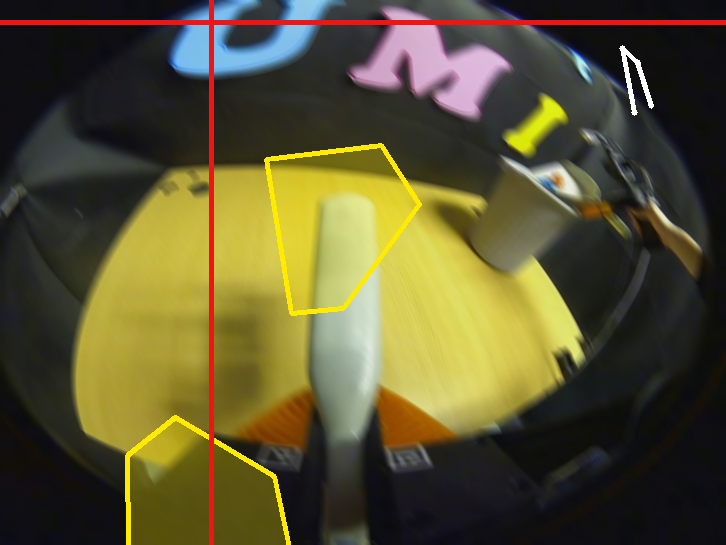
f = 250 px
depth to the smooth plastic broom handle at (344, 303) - 11 centimeters
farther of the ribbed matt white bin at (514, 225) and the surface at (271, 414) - the ribbed matt white bin at (514, 225)
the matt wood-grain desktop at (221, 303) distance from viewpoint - 28 centimeters
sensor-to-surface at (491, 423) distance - 26 centimeters
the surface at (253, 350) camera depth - 26 centimeters
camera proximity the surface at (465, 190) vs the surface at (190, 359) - the surface at (190, 359)
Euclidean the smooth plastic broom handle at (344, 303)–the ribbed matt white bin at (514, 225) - 48 centimeters
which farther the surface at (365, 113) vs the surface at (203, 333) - the surface at (365, 113)
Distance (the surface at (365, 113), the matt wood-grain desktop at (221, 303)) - 54 centimeters
